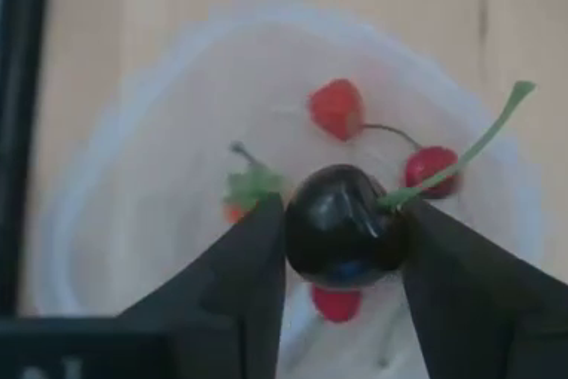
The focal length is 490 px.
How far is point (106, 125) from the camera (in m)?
0.252
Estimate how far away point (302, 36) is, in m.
0.245
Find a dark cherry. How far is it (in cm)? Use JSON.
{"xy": [348, 241], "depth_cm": 9.9}
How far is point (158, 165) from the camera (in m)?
0.243
